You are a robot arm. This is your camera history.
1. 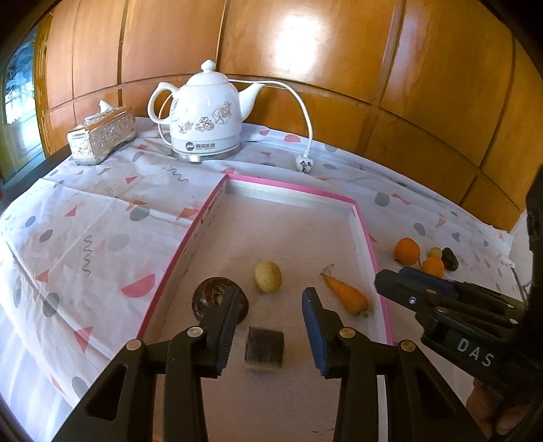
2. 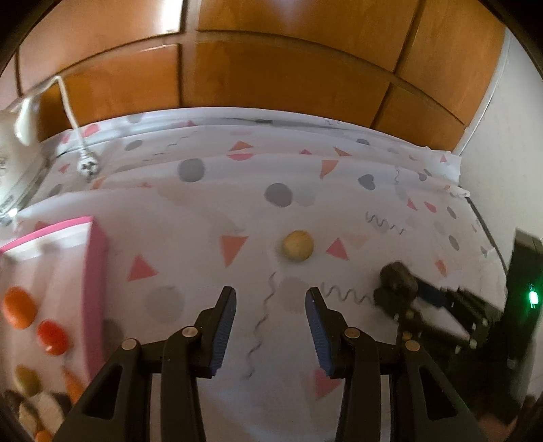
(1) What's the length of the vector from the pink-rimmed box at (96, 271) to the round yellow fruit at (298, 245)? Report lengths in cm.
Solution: Around 16.9 cm
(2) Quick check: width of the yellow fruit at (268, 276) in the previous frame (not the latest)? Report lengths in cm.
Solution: Around 2.5 cm
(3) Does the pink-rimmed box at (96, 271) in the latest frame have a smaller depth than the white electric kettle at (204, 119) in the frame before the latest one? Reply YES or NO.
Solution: YES
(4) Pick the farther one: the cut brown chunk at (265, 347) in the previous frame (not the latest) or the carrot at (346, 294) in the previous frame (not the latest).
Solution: The carrot
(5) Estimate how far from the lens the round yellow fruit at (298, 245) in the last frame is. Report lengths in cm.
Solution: Around 17.4 cm
